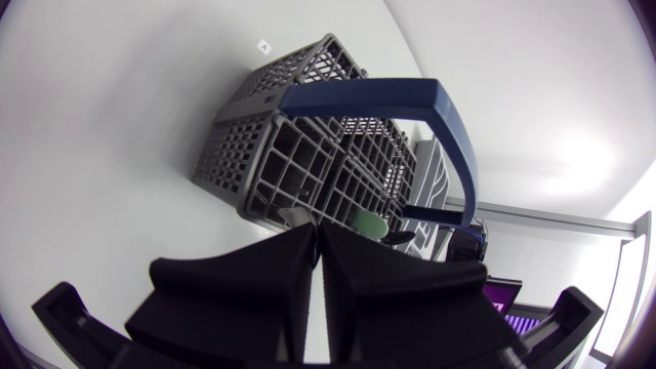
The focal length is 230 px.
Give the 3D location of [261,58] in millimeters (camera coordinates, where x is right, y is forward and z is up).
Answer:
(-67, 249, 128)

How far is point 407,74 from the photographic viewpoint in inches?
21.46

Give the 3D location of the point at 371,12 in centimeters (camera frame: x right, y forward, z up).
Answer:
(11.4, 41.1, 33.2)

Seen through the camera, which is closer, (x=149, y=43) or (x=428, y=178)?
(x=149, y=43)

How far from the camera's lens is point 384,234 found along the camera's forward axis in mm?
185

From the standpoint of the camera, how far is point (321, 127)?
0.158 metres

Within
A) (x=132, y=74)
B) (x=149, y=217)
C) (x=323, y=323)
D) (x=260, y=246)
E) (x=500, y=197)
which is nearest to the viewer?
(x=260, y=246)

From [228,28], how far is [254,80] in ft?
0.264

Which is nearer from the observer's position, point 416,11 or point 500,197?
point 416,11

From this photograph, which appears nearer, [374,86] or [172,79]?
[374,86]

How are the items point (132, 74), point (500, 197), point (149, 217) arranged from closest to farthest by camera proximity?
point (132, 74)
point (149, 217)
point (500, 197)

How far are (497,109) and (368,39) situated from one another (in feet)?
1.761

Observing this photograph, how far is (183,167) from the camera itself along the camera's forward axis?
7.83 inches

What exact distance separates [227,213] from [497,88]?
76.1cm

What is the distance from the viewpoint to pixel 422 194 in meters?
0.593

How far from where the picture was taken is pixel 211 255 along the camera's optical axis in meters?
0.224

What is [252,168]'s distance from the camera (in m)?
0.125

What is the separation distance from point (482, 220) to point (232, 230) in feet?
5.230

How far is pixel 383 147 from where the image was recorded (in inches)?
9.32

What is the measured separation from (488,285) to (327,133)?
4.468 feet

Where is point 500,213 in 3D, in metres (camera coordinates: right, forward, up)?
(0.773, 0.748, -0.198)

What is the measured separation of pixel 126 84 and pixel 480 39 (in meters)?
0.693

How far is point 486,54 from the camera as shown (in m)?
0.448
